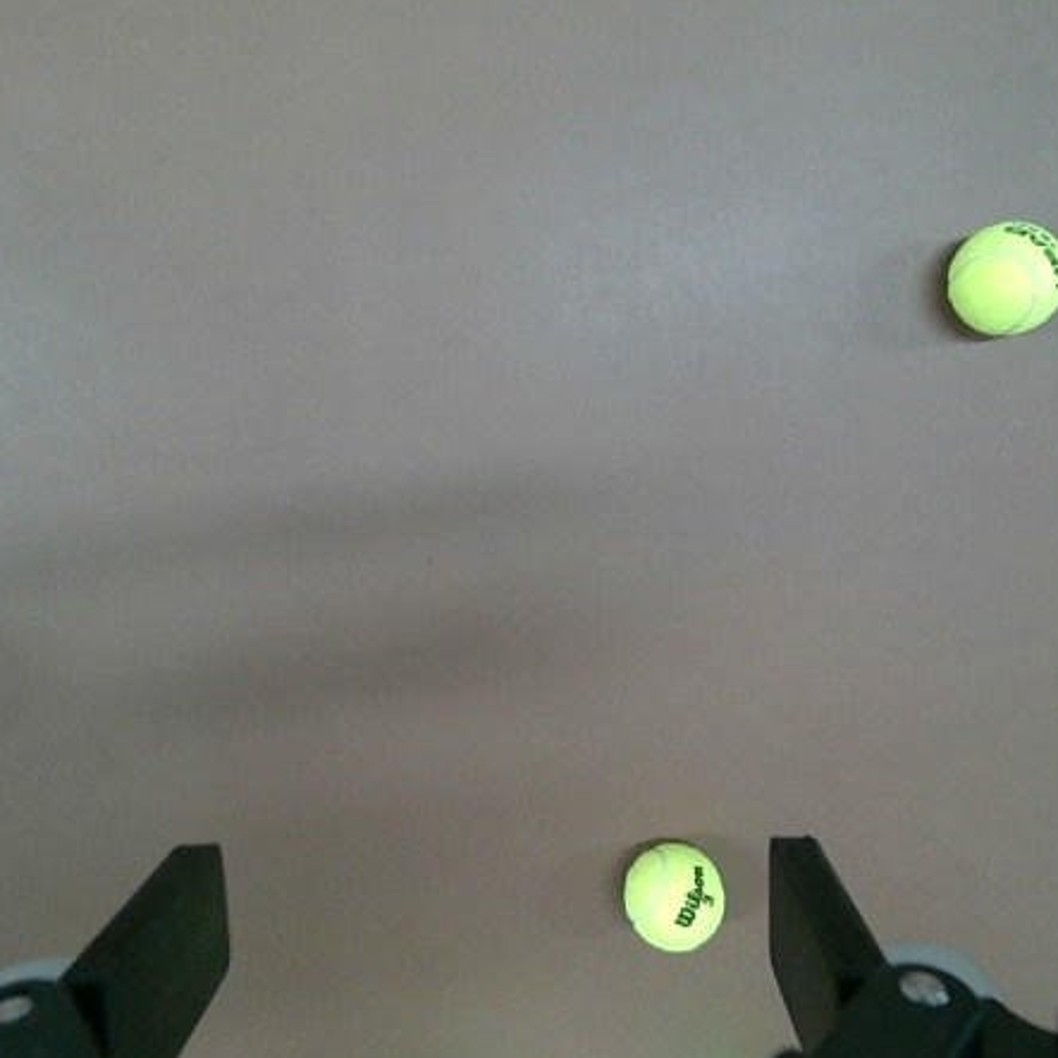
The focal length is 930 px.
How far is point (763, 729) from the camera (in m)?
0.643
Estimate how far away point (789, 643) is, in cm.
63.2
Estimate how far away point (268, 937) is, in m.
0.677
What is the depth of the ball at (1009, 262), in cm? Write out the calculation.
Real size: about 6.5 cm
Edges: (1009, 223), (1009, 335)
Size in pixels = 335 - 223 = 112 px
Distance = focal length * real size / size in pixels = 930 * 6.5 / 112 = 54.0 cm
